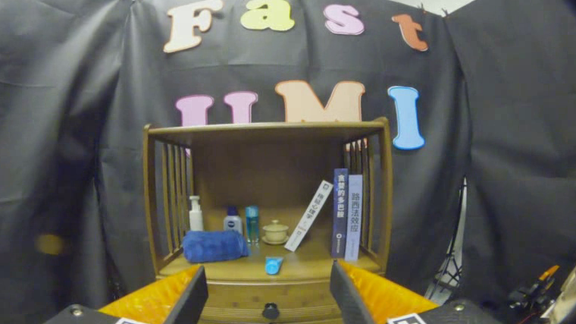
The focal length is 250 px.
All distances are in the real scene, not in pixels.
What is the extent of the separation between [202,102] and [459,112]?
1.212 meters

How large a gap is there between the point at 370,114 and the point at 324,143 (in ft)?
0.857

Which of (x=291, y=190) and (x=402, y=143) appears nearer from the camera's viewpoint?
(x=291, y=190)

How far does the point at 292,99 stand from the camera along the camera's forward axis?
2.951 ft

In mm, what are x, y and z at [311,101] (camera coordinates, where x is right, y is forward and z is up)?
(89, 906, 261)

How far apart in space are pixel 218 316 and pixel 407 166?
917 millimetres

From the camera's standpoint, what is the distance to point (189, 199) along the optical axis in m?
0.757

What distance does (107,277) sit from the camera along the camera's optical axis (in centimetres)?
60.9

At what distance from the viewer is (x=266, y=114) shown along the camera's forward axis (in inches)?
35.19

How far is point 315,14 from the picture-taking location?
0.957 meters

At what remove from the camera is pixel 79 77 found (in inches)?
23.28

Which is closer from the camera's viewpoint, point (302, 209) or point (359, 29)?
point (302, 209)

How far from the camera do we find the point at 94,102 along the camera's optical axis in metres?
0.676

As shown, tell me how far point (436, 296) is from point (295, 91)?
1545 millimetres

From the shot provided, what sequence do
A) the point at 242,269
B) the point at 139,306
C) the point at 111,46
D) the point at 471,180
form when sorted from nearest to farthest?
the point at 139,306
the point at 242,269
the point at 111,46
the point at 471,180

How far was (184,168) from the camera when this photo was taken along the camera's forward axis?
0.732 metres

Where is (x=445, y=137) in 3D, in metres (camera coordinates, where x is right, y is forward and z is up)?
(0.723, 0.972, 0.135)

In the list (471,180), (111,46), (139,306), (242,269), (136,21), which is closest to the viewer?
(139,306)

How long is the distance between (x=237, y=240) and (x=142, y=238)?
445 mm

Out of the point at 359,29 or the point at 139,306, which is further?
the point at 359,29

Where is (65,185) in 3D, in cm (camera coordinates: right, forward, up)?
(-70.7, 55.1, -7.6)

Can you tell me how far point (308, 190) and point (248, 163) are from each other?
0.767 feet

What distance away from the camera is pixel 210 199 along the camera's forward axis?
2.716 feet
